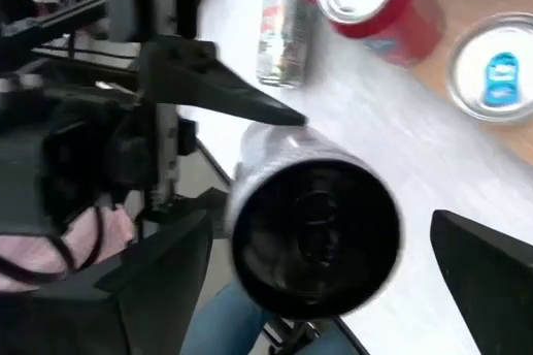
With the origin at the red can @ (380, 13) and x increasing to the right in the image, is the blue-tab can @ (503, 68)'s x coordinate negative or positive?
Positive.
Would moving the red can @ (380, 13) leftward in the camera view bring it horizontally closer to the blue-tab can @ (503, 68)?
No.
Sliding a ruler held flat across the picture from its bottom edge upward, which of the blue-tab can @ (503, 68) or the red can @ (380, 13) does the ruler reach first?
The blue-tab can.
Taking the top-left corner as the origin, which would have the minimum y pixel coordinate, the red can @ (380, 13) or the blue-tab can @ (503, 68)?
The red can.
